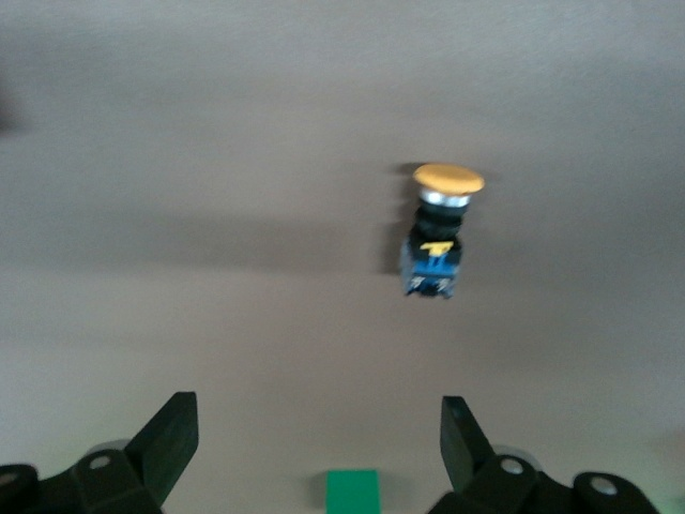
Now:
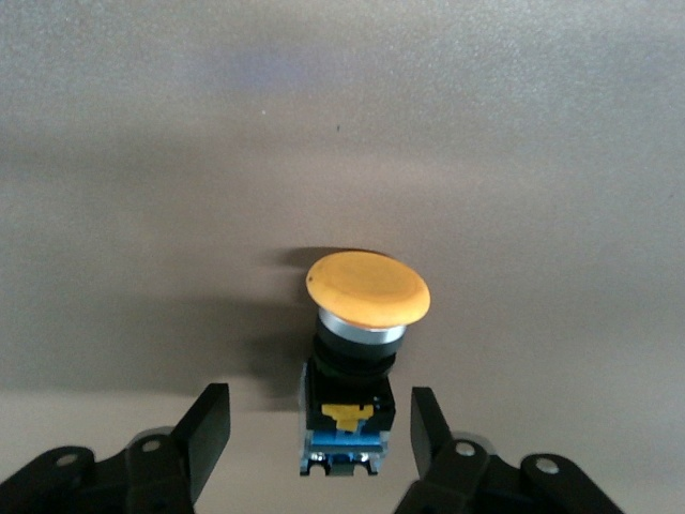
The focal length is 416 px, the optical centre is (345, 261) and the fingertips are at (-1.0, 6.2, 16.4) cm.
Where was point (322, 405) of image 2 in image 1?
[420, 245]
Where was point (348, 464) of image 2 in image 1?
[433, 290]
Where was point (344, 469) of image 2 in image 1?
[433, 292]
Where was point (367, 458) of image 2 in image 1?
[445, 287]
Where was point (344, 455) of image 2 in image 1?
[431, 283]
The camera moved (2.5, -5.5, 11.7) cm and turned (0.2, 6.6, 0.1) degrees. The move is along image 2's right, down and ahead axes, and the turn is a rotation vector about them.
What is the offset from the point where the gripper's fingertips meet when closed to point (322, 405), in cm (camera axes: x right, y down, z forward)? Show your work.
In image 1: (420, 245)
Lens distortion: small
Without the rotation = (420, 245) rotated by (-0.2, -6.6, -0.1) degrees = (371, 247)
Parallax in y = 247 − 405 = -158 px
Pixels from centre = 247 − 261 = -14 px
Depth = (focal length × move down − pixels from centre × move ahead) / parallax = (416 × (-5.5) − (-14) × 11.7) / (-158) = (-2288 − (-163.8)) / (-158) = -2124.2 / (-158) = 13.4 cm
Right of the camera = (x − centre x) × depth / focal length = (322 − 345) × 13.4 / 416 = -0.7 cm
Down from the camera = (y − centre y) × depth / focal length = (405 − 261) × 13.4 / 416 = 4.6 cm
From the fingertips = (right, down, depth) − fingertips = (-0.7, 4.6, 13.4) − (-1.0, 6.2, 16.4) = (0.3, -1.6, -3.0) cm
Between the fingers? maybe
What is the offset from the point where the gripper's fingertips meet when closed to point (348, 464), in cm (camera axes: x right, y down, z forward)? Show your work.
In image 1: (433, 290)
Lens distortion: small
Without the rotation = (433, 290) rotated by (-0.2, -6.6, -0.1) degrees = (384, 291)
Parallax in y = 291 − 464 = -173 px
Pixels from centre = 291 − 261 = 30 px
Depth = (focal length × move down − pixels from centre × move ahead) / parallax = (416 × (-5.5) − 30 × 11.7) / (-173) = (-2288 − 351) / (-173) = -2639 / (-173) = 15.3 cm
Right of the camera = (x − centre x) × depth / focal length = (348 − 345) × 15.3 / 416 = 0.1 cm
Down from the camera = (y − centre y) × depth / focal length = (464 − 261) × 15.3 / 416 = 7.5 cm
From the fingertips = (right, down, depth) − fingertips = (0.1, 7.5, 15.3) − (-1.0, 6.2, 16.4) = (1.1, 1.3, -1.1) cm
Between the fingers? maybe
